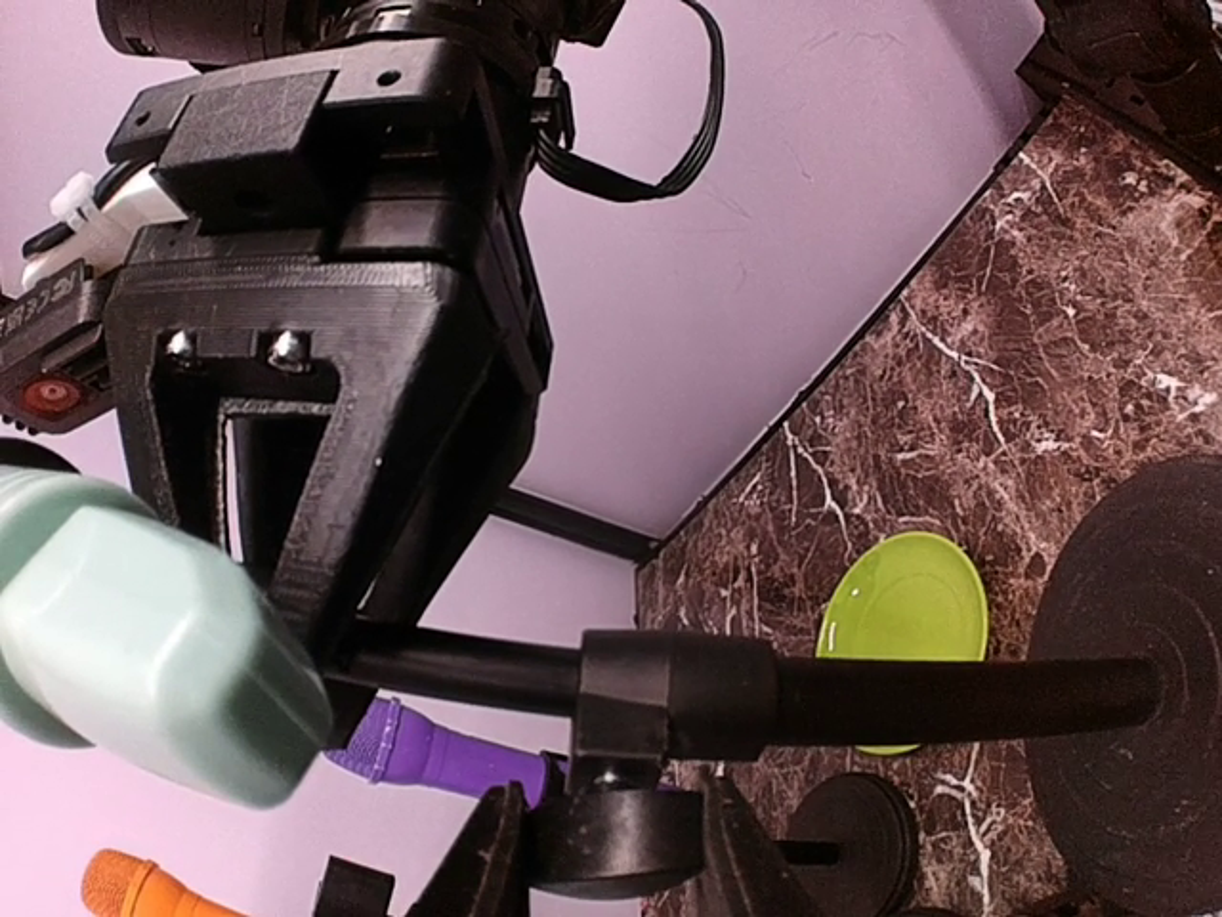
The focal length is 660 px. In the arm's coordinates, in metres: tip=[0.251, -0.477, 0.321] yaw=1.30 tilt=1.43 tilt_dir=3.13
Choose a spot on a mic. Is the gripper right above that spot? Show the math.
Mic: at (125, 887)
Spot straight below the gripper: (1190, 805)
Gap right in the picture ~ -0.288 m
Gap up in the picture ~ -0.008 m
Picture right, in the arm's axes = (cos(yaw), sin(yaw)) = (cos(1.30), sin(1.30)) = (0.267, 0.964)
Picture up, in the arm's axes = (-sin(yaw), cos(yaw)) = (-0.964, 0.267)
Move = gap right * picture right + gap up * picture up = -0.288 * (0.267, 0.964) + (-0.008) * (-0.964, 0.267) = (-0.069, -0.280) m
New position = tip + move = (0.251, -0.477) + (-0.069, -0.280) = (0.182, -0.757) m
Distance to move = sqrt((-0.069)**2 + (-0.280)**2) = 0.288 m
Lined up (within 0.02 m)? 0.288 >= 0.02, so no
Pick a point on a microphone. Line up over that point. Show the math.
Microphone: at (401, 749)
Spot straight below the gripper: (1190, 805)
Gap right in the picture ~ -0.228 m
Gap up in the picture ~ 0.096 m
Picture right, in the arm's axes = (cos(yaw), sin(yaw)) = (cos(1.30), sin(1.30)) = (0.267, 0.964)
Picture up, in the arm's axes = (-sin(yaw), cos(yaw)) = (-0.964, 0.267)
Move = gap right * picture right + gap up * picture up = -0.228 * (0.267, 0.964) + 0.096 * (-0.964, 0.267) = (-0.153, -0.194) m
New position = tip + move = (0.251, -0.477) + (-0.153, -0.194) = (0.098, -0.671) m
Distance to move = sqrt((-0.153)**2 + (-0.194)**2) = 0.247 m
Lined up before moving (within 0.02 m)? 0.247 >= 0.02, so no
